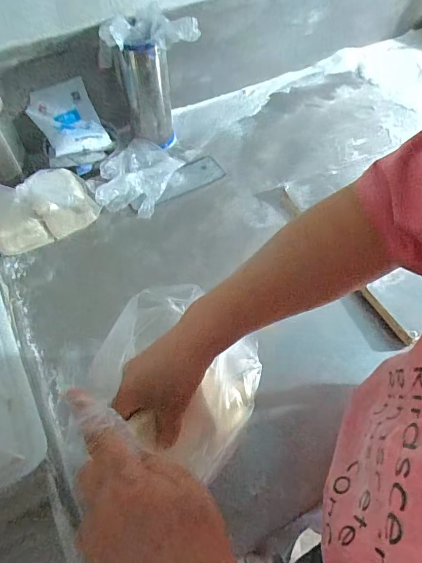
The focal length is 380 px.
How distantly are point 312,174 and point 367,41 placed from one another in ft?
1.87

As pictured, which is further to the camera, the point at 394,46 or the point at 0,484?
the point at 394,46

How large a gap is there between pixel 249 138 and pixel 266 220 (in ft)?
0.79

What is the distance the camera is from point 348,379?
50.8 centimetres

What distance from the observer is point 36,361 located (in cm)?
52.3

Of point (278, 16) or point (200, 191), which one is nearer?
point (200, 191)

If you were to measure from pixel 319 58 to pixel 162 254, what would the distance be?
73.1 centimetres

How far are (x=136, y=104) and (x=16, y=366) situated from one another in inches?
21.48

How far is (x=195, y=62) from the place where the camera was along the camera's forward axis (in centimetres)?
81.3

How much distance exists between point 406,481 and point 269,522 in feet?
0.93

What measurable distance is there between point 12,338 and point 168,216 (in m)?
0.33

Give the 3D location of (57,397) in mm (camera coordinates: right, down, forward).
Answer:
(-204, 154, 495)

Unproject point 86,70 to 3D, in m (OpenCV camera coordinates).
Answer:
(-0.225, -0.383, 0.696)

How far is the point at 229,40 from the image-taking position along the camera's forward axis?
82.4 cm

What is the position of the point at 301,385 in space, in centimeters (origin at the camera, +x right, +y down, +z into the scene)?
(12.1, 13.9, 50.5)

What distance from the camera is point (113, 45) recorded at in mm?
628

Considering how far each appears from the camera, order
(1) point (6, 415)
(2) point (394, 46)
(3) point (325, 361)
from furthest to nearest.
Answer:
1. (2) point (394, 46)
2. (3) point (325, 361)
3. (1) point (6, 415)

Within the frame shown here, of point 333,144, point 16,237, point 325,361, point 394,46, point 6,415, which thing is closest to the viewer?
point 6,415

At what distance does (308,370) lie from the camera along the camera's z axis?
52.2 centimetres

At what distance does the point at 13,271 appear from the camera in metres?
0.61

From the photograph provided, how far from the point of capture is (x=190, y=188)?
0.72 m

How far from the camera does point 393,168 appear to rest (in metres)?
0.28

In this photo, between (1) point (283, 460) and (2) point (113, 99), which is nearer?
(1) point (283, 460)
